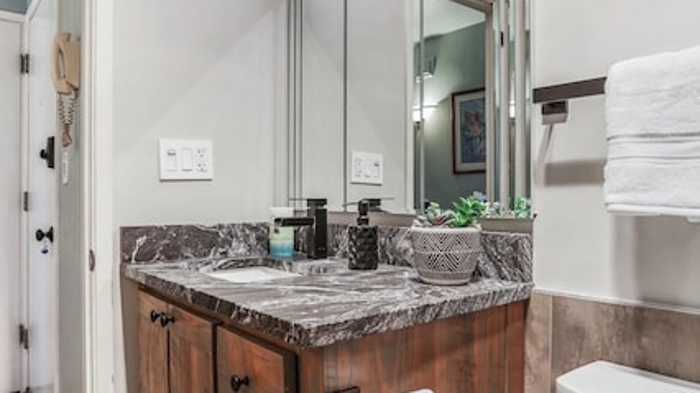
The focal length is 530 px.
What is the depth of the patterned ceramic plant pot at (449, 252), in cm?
103.6
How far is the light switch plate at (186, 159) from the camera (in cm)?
150.0
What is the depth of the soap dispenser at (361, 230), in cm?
130.5
